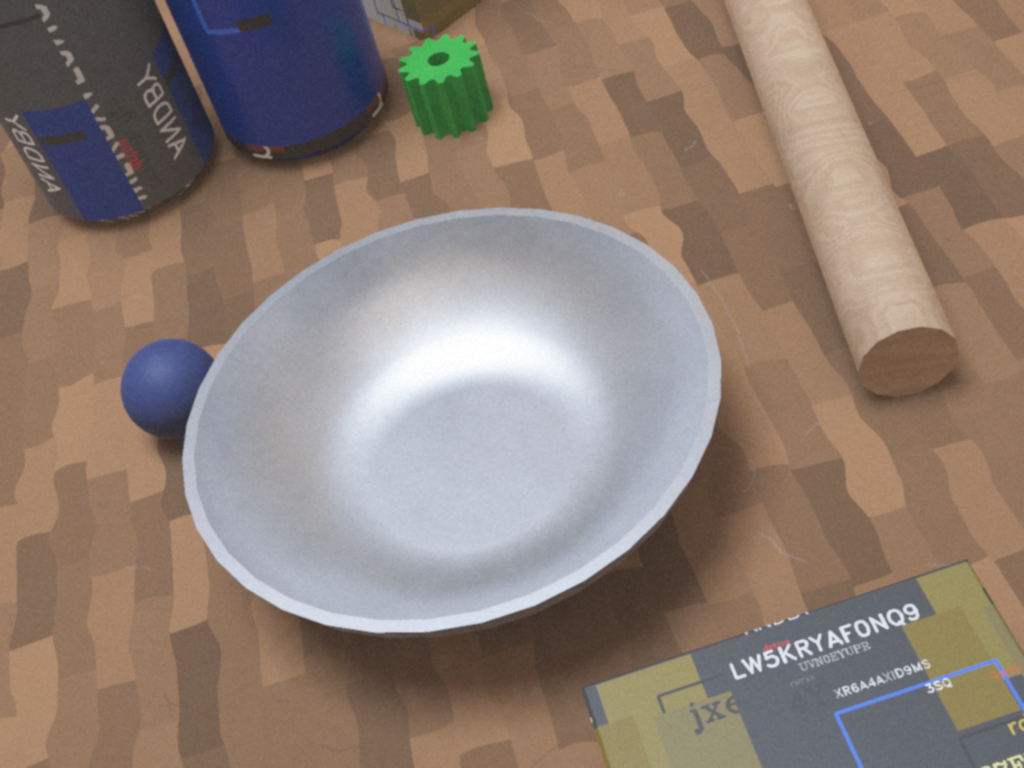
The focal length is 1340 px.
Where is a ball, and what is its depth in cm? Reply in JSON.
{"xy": [164, 385], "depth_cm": 36.4}
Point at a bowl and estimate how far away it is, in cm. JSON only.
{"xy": [452, 422], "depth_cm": 36.2}
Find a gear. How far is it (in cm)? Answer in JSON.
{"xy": [446, 86], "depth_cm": 43.7}
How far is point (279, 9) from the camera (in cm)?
41.3
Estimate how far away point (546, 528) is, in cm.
33.2
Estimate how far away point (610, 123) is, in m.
0.440
